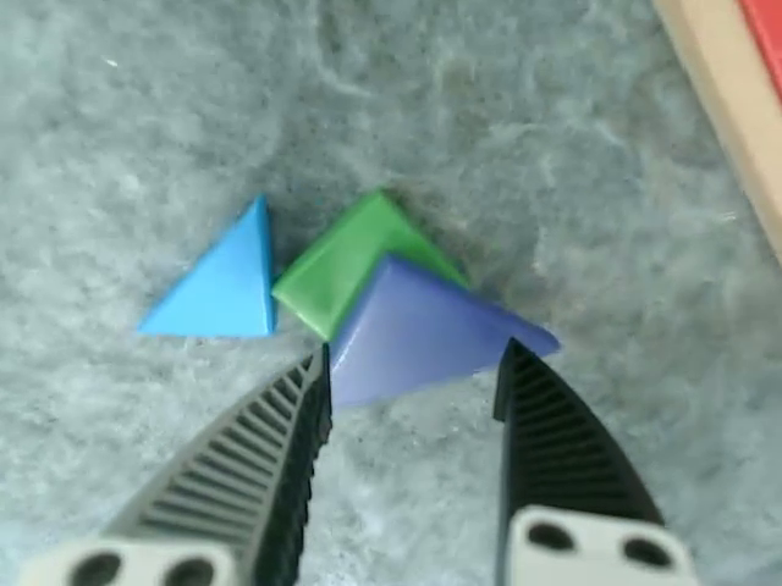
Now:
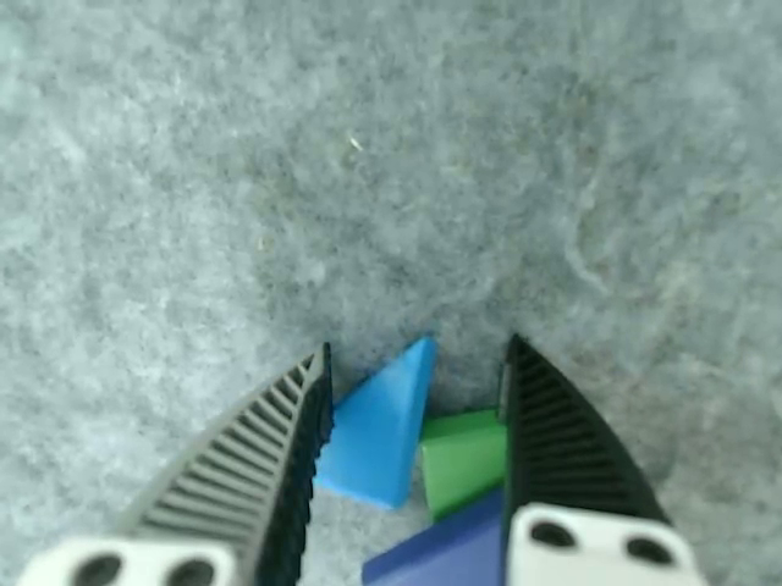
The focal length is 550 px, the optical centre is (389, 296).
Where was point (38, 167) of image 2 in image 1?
out of view
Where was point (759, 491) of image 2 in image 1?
[623, 228]
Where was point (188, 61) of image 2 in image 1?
out of view
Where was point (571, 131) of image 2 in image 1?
out of view
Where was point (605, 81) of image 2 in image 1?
out of view
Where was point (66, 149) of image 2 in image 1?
out of view
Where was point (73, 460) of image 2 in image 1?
[69, 416]
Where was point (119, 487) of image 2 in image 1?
[112, 424]
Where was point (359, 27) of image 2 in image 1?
out of view
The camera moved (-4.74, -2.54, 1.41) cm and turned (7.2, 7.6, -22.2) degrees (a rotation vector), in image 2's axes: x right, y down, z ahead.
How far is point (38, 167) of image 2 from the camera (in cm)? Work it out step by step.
Match in image 1: out of view, so can't triangulate
Depth by eye ≈ 10.4 cm
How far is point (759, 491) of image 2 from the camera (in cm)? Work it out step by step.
Match in image 1: (623, 228)
Lens distortion: small
Without the rotation = (623, 228) rotated by (-7.2, -7.6, 22.2) degrees = (538, 373)
Shift in x = 538 − 759 = -221 px
Pixels from centre = 538 − 389 = 149 px
Depth = (focal length × move right − pixels from centre × move ahead) ÷ shift = (550 × (-4.74) − 149 × 1.41) ÷ (-221) = (-2607 − 210.09) ÷ (-221) = -2817.09 ÷ (-221) = 12.7 cm
